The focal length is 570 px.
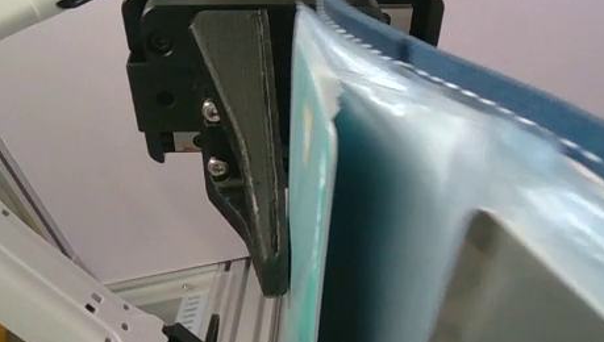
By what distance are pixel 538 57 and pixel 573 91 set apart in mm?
59

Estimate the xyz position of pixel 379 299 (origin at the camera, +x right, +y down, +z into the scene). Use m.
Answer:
(0.012, 0.020, 0.087)

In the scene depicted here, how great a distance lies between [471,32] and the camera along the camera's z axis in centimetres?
59.8

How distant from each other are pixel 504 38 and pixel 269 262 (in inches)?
21.48

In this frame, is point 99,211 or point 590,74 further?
point 99,211

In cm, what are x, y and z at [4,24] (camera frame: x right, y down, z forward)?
(-14.0, -6.9, 27.1)

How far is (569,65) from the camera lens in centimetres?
60.8

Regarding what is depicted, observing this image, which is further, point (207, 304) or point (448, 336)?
point (207, 304)

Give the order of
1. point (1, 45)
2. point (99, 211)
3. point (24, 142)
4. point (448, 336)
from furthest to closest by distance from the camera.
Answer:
point (99, 211) → point (24, 142) → point (1, 45) → point (448, 336)

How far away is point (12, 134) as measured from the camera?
0.70m

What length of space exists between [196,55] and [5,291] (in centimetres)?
29.1

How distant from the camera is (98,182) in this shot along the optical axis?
72.2 centimetres

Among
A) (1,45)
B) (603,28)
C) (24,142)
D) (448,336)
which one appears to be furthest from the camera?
(24,142)

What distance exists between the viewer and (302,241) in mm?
110

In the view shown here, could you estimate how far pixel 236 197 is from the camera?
169 millimetres

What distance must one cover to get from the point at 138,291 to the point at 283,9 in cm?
68.7

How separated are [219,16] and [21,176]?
0.66m

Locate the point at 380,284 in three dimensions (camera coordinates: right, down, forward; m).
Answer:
(0.012, 0.018, 0.087)

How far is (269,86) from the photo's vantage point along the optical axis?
0.489 ft

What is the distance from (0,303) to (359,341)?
1.174ft

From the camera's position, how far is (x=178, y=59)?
0.17m

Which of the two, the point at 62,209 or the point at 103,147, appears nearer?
the point at 103,147

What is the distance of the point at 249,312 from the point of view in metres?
0.67
